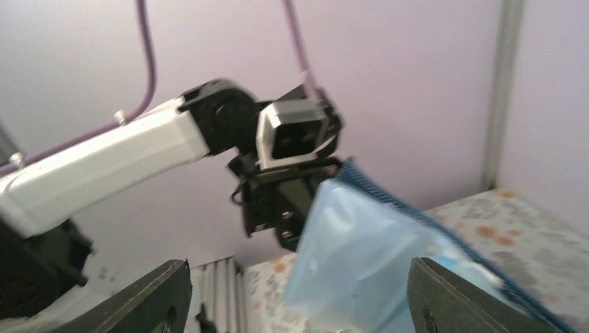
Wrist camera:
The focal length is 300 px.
Of the two, the spot at pixel column 396, row 24 and the spot at pixel column 239, row 243, which one is farther back? Reply in plain English.
Answer: Between the spot at pixel column 396, row 24 and the spot at pixel column 239, row 243, the one lying at greater depth is the spot at pixel column 239, row 243.
Depth reading at the spot at pixel column 184, row 243? Reply in plain English.
Answer: From the viewpoint of this photo, the spot at pixel column 184, row 243 is 71.9 centimeters away.
What's the depth of the spot at pixel column 314, row 293 in this frame? Reply in plain English.
Answer: The spot at pixel column 314, row 293 has a depth from the camera of 17.8 centimeters.
